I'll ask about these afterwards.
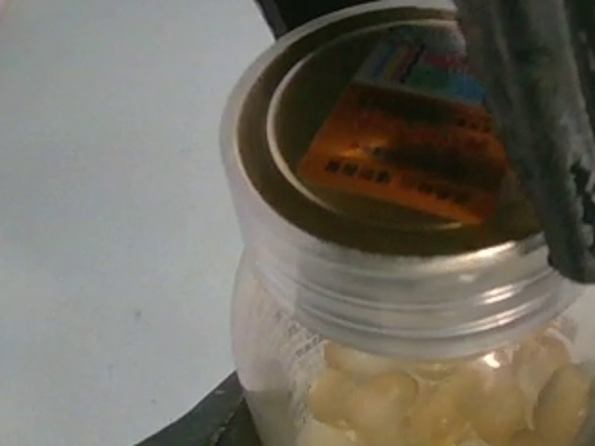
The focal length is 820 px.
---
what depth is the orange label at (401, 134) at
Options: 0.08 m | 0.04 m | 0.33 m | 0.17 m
0.08 m
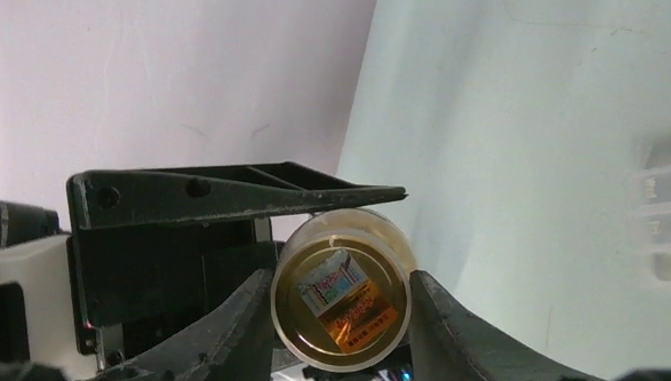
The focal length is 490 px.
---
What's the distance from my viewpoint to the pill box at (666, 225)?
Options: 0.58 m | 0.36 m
0.36 m
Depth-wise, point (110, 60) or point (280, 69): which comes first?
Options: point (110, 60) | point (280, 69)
point (110, 60)
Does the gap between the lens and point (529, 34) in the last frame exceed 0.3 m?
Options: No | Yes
Yes
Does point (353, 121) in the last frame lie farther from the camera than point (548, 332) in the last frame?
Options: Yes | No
Yes
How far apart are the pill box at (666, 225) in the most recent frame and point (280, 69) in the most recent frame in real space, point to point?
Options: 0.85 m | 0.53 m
0.53 m
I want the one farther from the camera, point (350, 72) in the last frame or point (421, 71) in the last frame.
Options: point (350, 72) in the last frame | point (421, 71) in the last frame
point (350, 72) in the last frame
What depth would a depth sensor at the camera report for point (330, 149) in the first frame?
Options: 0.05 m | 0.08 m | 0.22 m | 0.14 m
0.08 m
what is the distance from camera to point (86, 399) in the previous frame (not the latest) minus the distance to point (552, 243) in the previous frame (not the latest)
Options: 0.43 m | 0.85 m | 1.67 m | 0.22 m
0.43 m
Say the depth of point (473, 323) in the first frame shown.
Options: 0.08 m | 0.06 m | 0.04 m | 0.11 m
0.08 m
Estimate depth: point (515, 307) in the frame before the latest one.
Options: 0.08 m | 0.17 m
0.08 m
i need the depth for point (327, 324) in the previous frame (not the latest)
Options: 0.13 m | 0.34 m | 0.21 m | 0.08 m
0.08 m
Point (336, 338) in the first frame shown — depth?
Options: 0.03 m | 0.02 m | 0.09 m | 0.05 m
0.09 m
